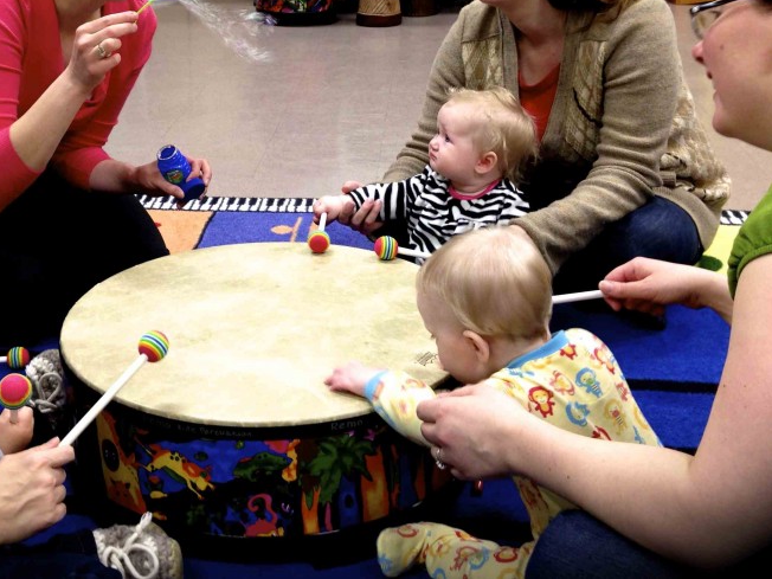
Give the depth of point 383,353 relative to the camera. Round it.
Roughly 201 centimeters

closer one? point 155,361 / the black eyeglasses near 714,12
The black eyeglasses near 714,12

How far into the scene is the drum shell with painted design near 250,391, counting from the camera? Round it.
Roughly 193 centimeters

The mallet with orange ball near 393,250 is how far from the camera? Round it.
Roughly 227 centimeters

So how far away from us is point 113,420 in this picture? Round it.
Roughly 197 centimeters

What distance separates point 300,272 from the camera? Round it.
Roughly 225 centimeters

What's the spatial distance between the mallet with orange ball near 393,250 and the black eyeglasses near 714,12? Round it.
Roughly 73 centimeters

